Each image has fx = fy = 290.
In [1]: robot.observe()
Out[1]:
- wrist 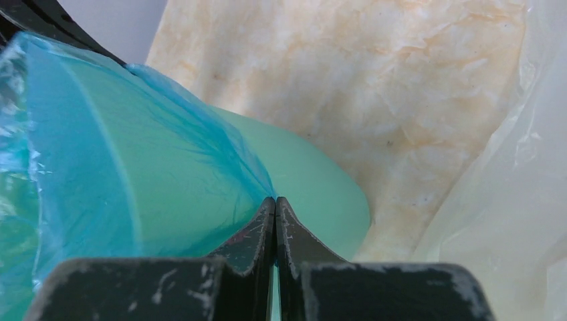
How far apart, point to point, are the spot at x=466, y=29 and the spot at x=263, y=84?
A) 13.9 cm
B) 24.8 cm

B) 24.8 cm

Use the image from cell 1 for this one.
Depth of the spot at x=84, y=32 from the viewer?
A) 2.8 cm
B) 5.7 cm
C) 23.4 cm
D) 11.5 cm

C) 23.4 cm

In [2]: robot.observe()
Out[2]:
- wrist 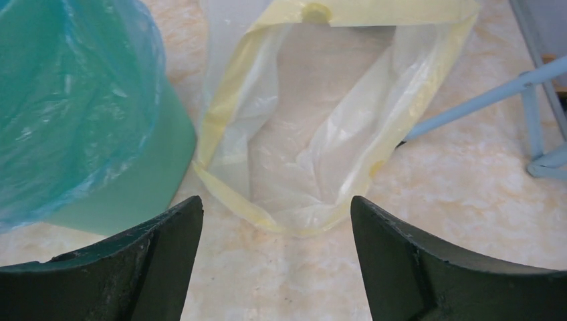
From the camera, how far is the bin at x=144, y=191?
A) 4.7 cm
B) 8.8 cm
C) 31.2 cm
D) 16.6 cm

C) 31.2 cm

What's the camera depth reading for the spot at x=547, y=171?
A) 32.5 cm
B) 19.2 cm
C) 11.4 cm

A) 32.5 cm

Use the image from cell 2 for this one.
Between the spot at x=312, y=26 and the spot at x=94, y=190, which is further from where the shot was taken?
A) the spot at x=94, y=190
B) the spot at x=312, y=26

B) the spot at x=312, y=26

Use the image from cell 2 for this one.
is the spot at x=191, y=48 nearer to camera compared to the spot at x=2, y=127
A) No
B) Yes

A) No

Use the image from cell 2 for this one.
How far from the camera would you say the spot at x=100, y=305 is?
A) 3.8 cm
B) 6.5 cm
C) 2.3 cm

B) 6.5 cm

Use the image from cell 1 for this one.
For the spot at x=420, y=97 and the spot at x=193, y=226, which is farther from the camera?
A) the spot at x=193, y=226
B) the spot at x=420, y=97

B) the spot at x=420, y=97

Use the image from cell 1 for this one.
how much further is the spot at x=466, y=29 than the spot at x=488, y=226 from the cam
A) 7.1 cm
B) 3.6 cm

A) 7.1 cm

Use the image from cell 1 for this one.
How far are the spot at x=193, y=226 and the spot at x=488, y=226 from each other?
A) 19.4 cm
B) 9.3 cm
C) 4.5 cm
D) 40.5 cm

A) 19.4 cm

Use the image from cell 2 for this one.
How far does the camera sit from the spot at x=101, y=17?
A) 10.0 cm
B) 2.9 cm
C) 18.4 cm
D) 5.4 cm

C) 18.4 cm

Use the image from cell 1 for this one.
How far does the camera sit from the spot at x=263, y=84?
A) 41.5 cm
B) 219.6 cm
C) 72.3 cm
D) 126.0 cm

A) 41.5 cm

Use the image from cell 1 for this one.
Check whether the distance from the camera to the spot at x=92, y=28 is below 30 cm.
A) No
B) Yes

A) No

